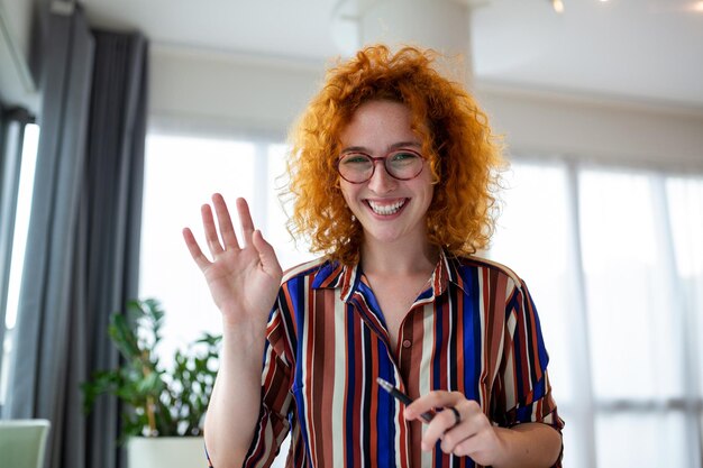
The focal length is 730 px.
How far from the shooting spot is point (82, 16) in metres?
3.76

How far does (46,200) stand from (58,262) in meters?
0.30

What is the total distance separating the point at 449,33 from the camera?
3.24 metres

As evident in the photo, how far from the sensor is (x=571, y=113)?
202 inches

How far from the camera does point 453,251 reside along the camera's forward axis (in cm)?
124

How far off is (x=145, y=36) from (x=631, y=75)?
305 cm

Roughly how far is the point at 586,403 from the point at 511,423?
3852 mm

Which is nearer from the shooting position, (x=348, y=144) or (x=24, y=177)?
(x=348, y=144)

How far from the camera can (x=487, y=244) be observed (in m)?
1.32

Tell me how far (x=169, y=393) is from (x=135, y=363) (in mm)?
214

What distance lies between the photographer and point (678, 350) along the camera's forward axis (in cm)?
505

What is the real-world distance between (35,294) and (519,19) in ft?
8.92

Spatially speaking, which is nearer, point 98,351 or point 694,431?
point 98,351

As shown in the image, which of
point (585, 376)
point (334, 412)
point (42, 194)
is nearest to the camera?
point (334, 412)

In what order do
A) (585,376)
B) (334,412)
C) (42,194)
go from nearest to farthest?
(334,412)
(42,194)
(585,376)

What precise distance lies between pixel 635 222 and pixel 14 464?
4.24 meters

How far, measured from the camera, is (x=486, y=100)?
4883 millimetres

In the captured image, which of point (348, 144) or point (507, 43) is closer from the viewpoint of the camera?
point (348, 144)

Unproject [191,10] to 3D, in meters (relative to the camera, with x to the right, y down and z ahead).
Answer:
(-0.84, -1.18, 3.83)

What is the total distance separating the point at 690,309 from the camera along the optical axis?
5.14 m

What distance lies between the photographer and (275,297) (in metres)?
1.10

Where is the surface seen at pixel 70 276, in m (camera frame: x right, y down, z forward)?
(-1.39, 0.21, 3.60)

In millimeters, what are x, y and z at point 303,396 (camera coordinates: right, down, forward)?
(-72, 246, 1100)
